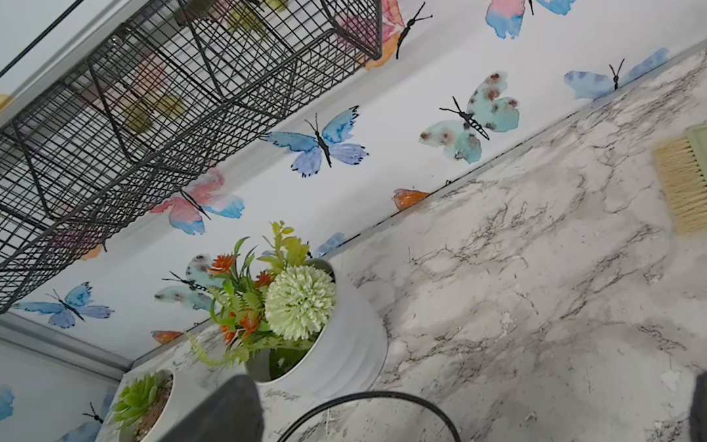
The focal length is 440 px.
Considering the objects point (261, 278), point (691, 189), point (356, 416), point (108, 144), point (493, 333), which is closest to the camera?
point (691, 189)

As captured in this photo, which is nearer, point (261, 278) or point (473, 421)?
point (473, 421)

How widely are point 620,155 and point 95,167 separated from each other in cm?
63.3

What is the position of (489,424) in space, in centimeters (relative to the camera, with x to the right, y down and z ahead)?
(13.1, 17.8, 42.7)

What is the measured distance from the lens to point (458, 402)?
18.15 inches

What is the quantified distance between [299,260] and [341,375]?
0.120 metres

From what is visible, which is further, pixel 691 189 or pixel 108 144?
pixel 108 144

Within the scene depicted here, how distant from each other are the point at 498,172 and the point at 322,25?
285mm

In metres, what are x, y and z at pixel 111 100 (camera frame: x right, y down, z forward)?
(-0.270, -0.136, 0.582)

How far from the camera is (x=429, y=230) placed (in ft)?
2.025

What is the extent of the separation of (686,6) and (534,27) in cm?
19.0

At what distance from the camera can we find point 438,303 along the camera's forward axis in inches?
21.38

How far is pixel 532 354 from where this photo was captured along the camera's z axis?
427mm

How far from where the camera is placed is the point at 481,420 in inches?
17.12

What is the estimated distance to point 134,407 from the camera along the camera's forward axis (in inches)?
26.15

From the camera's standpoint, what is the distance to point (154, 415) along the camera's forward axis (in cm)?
66.8

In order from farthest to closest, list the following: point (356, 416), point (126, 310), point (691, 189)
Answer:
point (126, 310), point (356, 416), point (691, 189)

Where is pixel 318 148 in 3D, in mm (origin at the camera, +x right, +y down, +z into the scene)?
(-44, -97, 636)

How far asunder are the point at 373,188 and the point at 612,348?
397 mm

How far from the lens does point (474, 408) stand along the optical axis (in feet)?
1.463

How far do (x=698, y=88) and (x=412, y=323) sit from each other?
0.428 metres

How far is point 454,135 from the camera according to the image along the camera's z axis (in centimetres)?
59.6

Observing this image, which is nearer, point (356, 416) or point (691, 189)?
point (691, 189)
